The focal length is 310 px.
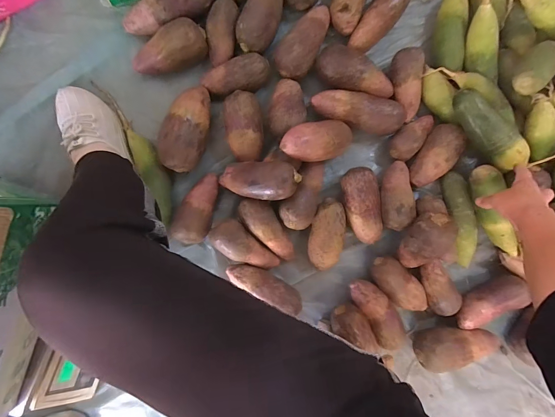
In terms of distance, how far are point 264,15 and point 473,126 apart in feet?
1.449

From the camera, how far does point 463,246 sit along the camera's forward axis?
63.1 centimetres

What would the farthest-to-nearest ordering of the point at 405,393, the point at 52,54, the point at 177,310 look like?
the point at 52,54 > the point at 405,393 > the point at 177,310

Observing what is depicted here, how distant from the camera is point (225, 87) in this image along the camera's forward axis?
0.583 meters

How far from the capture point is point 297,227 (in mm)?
583

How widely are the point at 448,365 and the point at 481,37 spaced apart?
641mm

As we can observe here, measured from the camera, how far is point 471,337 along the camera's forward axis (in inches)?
24.44

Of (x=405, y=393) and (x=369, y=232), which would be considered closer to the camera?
(x=405, y=393)

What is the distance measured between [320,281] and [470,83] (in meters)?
0.489

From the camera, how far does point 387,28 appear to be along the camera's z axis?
60.9 centimetres

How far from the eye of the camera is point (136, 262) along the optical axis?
26.0cm

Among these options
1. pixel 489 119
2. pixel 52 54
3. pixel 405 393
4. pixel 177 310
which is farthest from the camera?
pixel 52 54

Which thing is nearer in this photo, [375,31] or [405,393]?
[405,393]

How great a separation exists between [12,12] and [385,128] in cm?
74.8

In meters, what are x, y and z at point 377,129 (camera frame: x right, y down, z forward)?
(0.202, -0.159, 0.614)

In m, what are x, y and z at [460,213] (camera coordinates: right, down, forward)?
(0.380, 0.010, 0.635)

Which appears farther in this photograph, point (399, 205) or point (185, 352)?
point (399, 205)

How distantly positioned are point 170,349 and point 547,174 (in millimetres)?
706

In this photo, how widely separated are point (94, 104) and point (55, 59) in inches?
7.06

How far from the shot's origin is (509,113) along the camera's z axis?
585 millimetres

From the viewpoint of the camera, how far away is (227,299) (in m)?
0.315

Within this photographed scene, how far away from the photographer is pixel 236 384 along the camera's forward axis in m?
0.311

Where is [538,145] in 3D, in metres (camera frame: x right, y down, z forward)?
(0.518, -0.126, 0.607)
